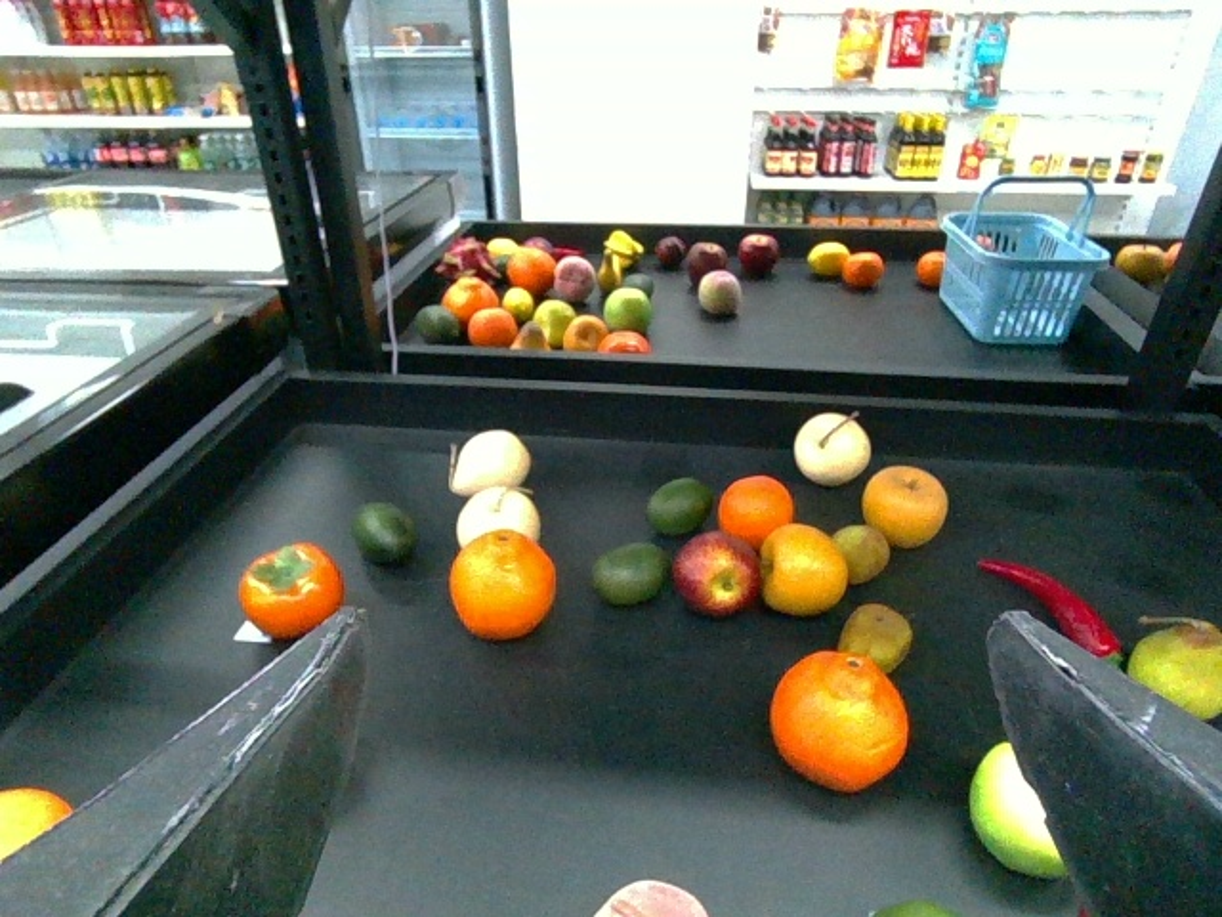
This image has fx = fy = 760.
gripper opening for the red apple at (x=715, y=572): 8 centimetres
far object the red apple at (x=715, y=572) vs the small blue basket: the small blue basket
estimated depth of the red chilli at (x=1079, y=621): 69 centimetres
